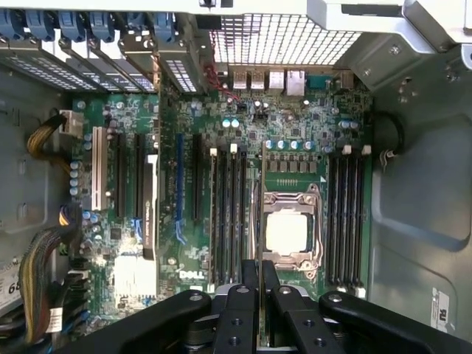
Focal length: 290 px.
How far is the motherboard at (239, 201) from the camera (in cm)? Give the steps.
Actual size: about 30.7 cm
Opposite edges: (81, 205), (370, 199)
Size in the image = sqrt((370 - 81)^2 + (205 - 199)^2) = 289 px
Distance = focal length * actual size / size in the image = 290 * 30.7 / 289 = 30.8 cm
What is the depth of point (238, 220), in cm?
30.8
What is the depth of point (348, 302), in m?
0.099
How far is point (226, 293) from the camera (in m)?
0.113
